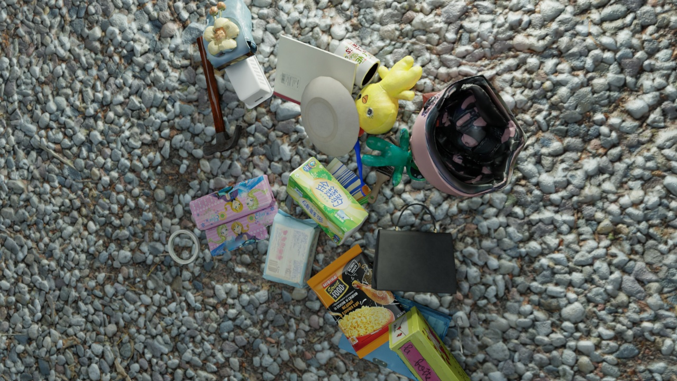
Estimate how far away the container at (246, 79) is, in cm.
121.0
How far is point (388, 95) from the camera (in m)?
1.04
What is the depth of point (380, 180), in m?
1.11
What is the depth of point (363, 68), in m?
1.09
